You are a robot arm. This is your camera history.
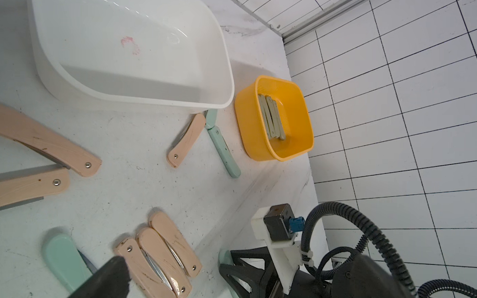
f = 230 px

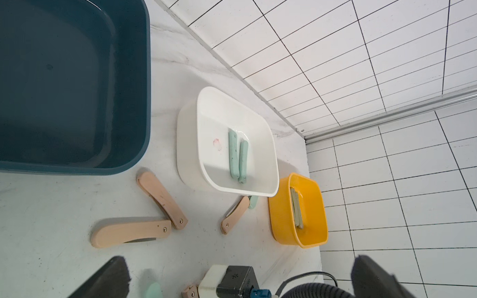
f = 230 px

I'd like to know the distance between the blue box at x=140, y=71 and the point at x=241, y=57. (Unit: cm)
Roughly 35.6 centimeters.
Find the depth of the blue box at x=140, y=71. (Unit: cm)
28.4 centimeters, roughly.
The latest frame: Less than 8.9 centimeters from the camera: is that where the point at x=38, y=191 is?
No
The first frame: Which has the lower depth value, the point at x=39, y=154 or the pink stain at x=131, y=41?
The point at x=39, y=154, by the look of it.
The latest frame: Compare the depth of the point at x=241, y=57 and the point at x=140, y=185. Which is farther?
I think the point at x=241, y=57.
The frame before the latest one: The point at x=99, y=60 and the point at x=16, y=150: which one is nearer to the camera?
The closer one is the point at x=16, y=150.
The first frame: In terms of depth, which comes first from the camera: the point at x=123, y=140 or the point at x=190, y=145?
The closer one is the point at x=123, y=140.
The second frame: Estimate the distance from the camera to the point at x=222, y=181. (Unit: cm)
I'd say 45.2 centimeters.
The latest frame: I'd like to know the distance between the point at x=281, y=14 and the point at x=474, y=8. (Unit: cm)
Close to 41.0 centimeters.
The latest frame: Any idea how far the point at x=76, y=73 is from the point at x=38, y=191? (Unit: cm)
13.2 centimeters or so.
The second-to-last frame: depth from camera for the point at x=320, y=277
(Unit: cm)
Maybe 29.5 centimeters.
